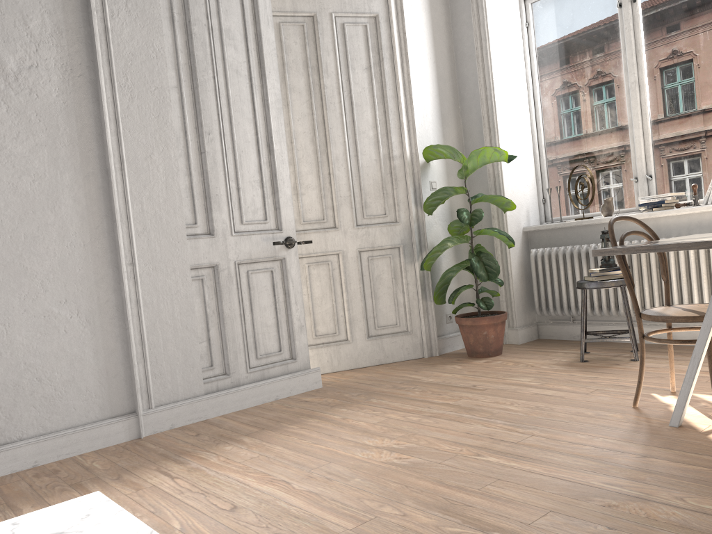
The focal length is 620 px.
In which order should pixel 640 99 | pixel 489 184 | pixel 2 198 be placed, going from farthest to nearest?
pixel 489 184 → pixel 640 99 → pixel 2 198

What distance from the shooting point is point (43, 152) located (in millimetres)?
3114

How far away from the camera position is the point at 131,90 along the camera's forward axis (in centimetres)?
342

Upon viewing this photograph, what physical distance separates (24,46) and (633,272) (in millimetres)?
4038

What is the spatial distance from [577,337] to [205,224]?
3.01 metres

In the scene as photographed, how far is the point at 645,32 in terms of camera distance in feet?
14.7

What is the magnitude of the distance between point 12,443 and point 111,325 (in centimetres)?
72

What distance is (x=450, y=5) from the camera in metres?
5.18

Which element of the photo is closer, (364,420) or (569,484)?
(569,484)

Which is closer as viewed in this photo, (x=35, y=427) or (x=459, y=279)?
(x=35, y=427)

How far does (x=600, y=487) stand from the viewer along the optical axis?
2.08 meters

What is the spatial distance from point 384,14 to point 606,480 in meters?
3.80

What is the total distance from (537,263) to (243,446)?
291cm

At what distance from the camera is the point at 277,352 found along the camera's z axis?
400cm

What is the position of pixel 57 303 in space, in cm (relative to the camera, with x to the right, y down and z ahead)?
(-151, 16, 312)

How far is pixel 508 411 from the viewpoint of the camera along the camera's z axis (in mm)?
3102

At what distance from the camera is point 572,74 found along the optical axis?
16.3 feet

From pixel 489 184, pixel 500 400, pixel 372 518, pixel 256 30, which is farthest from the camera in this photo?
pixel 489 184

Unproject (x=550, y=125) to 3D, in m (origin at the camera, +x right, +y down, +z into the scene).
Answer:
(1.62, -1.23, 5.15)

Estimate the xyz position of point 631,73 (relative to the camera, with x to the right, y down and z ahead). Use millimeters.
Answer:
(2036, -1469, 4553)

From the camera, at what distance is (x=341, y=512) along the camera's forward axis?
209cm

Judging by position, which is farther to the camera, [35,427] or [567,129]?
[567,129]

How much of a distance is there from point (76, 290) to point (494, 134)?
3.35 meters
